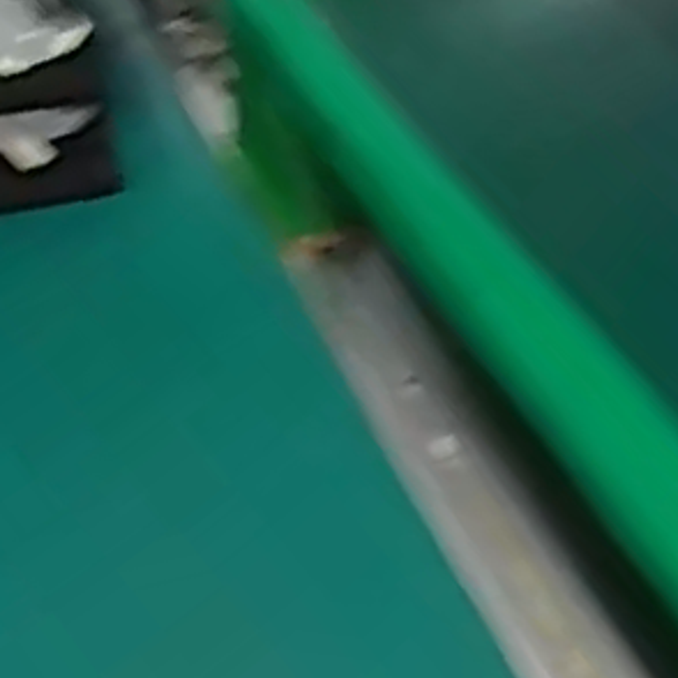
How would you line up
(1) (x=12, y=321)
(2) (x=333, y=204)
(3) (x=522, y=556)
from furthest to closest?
1. (1) (x=12, y=321)
2. (2) (x=333, y=204)
3. (3) (x=522, y=556)

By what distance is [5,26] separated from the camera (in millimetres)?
647

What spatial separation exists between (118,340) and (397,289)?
164mm

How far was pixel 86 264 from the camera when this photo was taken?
2.337 ft

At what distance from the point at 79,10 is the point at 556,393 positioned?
1.011 ft

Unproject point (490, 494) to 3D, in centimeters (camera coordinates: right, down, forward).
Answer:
(6.3, 6.5, 58.2)

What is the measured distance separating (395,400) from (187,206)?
16.7 cm

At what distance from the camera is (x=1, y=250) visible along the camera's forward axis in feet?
2.31

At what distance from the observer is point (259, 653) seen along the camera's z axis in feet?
2.60

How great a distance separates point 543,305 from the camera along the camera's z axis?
0.58 m

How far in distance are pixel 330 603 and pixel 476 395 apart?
0.23 metres

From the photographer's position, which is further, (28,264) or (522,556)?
(28,264)

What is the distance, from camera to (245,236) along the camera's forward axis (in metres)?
0.71

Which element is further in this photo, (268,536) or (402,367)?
(268,536)

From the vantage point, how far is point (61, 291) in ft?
2.37

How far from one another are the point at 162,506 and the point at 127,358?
0.297 ft

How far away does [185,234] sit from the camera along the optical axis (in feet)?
2.33

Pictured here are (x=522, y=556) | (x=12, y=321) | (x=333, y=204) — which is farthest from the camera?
(x=12, y=321)

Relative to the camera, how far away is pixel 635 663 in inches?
21.05

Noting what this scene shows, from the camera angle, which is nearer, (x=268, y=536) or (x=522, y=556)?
(x=522, y=556)

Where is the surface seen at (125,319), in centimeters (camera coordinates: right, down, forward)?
(-10.7, -1.1, 71.9)

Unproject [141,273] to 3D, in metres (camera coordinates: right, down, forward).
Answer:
(-0.100, -0.034, 0.716)

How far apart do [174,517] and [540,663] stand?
0.31m
